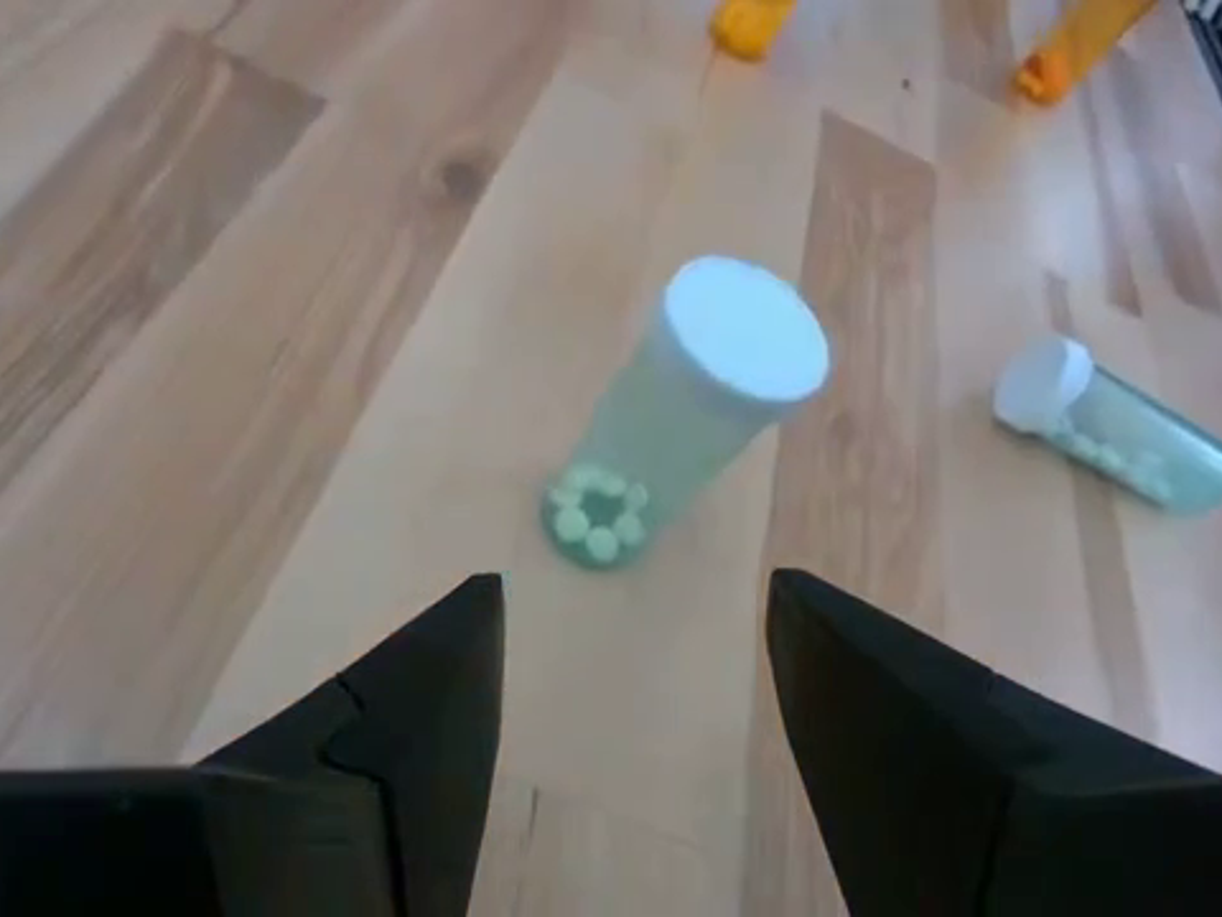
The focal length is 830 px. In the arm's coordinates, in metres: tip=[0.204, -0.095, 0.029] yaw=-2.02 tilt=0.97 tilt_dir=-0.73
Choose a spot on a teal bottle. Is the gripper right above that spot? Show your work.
Teal bottle: at (688, 406)
Where the gripper would land: (527, 699)
Error right in the image ≈ 0.004 m
Error up in the image ≈ 0.026 m
Image right, in the arm's axes = (cos(yaw), sin(yaw)) = (cos(-2.02), sin(-2.02)) = (-0.434, -0.901)
Image up, in the arm's axes = (-sin(yaw), cos(yaw)) = (0.901, -0.434)
Move = error right × image right + error up × image up = 0.004 × (-0.434, -0.901) + 0.026 × (0.901, -0.434) = (0.022, -0.015) m
New position = tip + move = (0.204, -0.095) + (0.022, -0.015) = (0.226, -0.110) m
Length of the move = √(0.022² + (-0.015)²) = 0.027 m
Lined up (within 0.02 m)? 0.027 ≥ 0.02, so no
